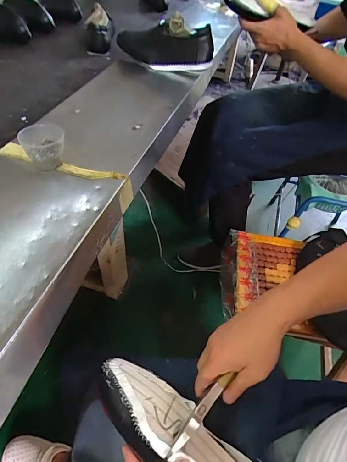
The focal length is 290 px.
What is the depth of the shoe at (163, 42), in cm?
75.1
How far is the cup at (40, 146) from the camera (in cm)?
46.7
